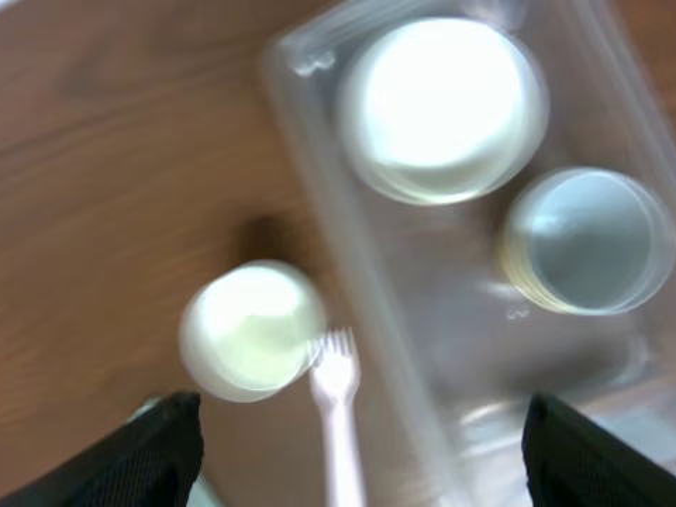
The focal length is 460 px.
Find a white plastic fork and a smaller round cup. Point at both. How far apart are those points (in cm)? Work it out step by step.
White plastic fork: at (334, 368), depth ≈ 35.3 cm
Smaller round cup: at (587, 248), depth ≈ 24.6 cm
Difference across the image ≈ 16.8 cm
Depth difference = 35.3 - 24.6 = 10.7 cm
Total distance = sqrt(difference across the image^2 + depth difference^2) = sqrt(16.8^2 + 10.7^2) = 19.9 cm
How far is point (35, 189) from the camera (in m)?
0.386
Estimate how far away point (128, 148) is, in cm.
38.0
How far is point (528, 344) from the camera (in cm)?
34.3
